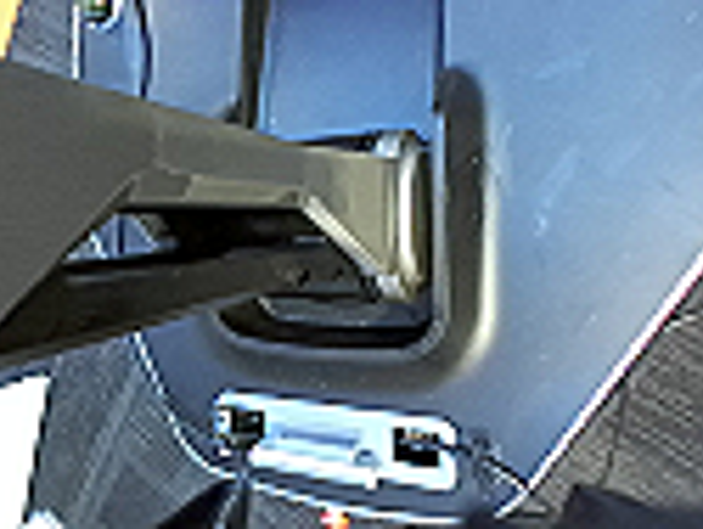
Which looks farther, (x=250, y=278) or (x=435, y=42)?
(x=435, y=42)

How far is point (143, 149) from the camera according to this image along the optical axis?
0.479 feet

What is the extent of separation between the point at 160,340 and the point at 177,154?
379 mm

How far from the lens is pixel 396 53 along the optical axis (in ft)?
1.464

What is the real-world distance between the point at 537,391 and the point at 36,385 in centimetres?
97.1

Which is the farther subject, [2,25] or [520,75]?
[2,25]

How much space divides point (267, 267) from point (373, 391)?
0.714ft

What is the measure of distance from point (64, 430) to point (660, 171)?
1.161 metres

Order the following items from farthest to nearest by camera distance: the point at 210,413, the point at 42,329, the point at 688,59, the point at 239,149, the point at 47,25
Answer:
the point at 47,25, the point at 210,413, the point at 688,59, the point at 239,149, the point at 42,329

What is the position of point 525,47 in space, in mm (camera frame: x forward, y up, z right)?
(378, 163, 131)

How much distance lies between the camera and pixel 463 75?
391 millimetres

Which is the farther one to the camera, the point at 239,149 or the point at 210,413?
the point at 210,413

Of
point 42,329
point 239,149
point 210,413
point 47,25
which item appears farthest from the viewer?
point 47,25

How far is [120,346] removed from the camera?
938mm

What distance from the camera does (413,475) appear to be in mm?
402

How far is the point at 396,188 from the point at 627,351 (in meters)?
0.196

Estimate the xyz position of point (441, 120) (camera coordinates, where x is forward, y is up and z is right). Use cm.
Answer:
(36.2, 10.4, 6.5)

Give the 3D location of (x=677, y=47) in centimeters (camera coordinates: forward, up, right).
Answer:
(34.5, 14.7, 22.1)

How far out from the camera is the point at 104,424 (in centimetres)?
98.0

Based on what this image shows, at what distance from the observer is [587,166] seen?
14.22 inches

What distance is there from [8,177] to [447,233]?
30.2 centimetres

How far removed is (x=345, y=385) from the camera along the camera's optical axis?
424 mm

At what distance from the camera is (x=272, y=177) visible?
0.215m
